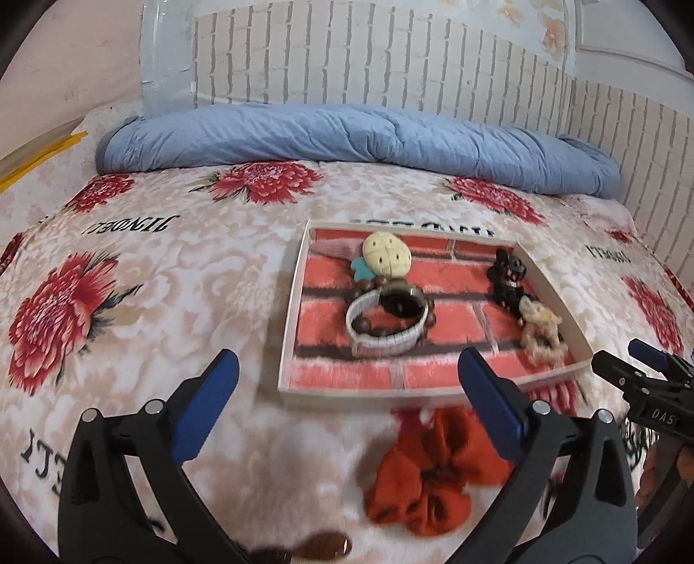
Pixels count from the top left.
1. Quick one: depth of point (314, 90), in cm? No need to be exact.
88 cm
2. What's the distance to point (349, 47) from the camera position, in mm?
770 mm
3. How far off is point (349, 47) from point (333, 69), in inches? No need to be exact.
5 in
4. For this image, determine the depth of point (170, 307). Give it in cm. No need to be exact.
25 cm
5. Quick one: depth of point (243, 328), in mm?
238 mm
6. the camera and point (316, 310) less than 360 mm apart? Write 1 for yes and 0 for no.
1
